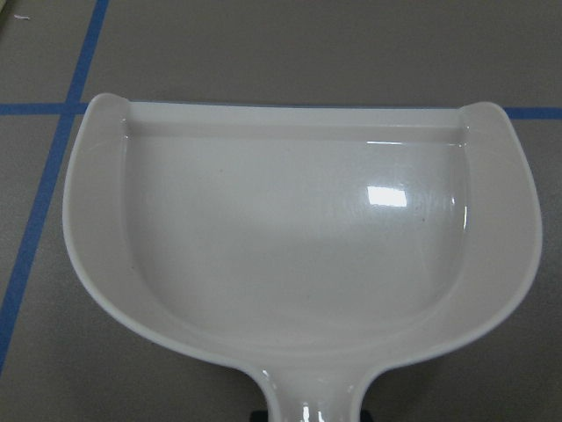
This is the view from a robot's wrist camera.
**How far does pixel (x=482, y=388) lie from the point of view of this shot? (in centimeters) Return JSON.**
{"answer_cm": 20.1}

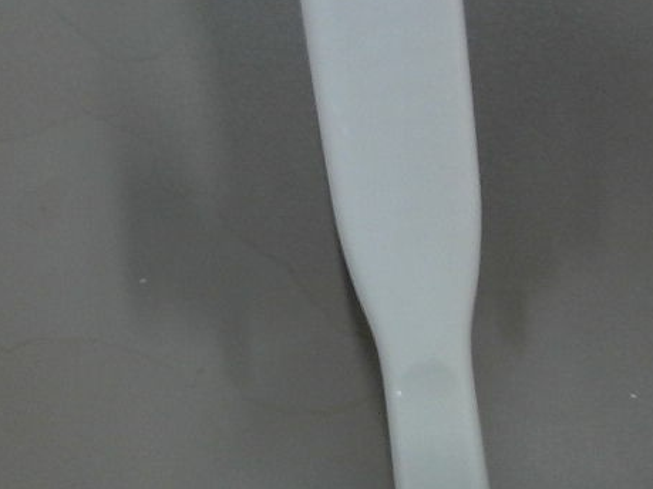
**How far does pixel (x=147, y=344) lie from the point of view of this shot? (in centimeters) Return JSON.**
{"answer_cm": 23.1}

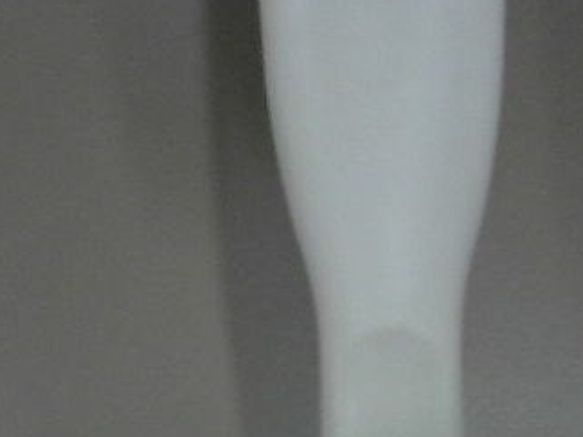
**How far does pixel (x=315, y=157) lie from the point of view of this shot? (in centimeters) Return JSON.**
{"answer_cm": 13.1}

